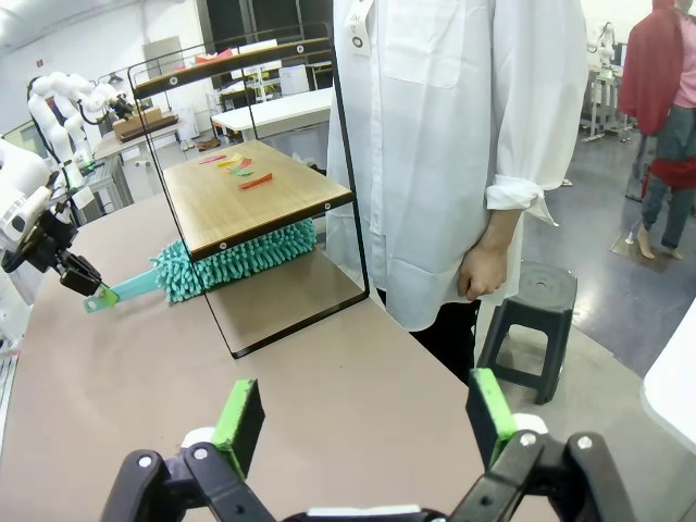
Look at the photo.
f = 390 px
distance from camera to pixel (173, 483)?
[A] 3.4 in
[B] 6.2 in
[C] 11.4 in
[A]
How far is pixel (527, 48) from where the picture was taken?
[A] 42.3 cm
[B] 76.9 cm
[A]
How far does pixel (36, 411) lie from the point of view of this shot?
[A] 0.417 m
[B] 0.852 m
[A]
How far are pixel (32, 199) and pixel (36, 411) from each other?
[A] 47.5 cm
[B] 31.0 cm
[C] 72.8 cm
[B]
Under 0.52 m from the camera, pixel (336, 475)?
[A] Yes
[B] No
[A]
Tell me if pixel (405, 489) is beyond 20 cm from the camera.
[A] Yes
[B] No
[A]
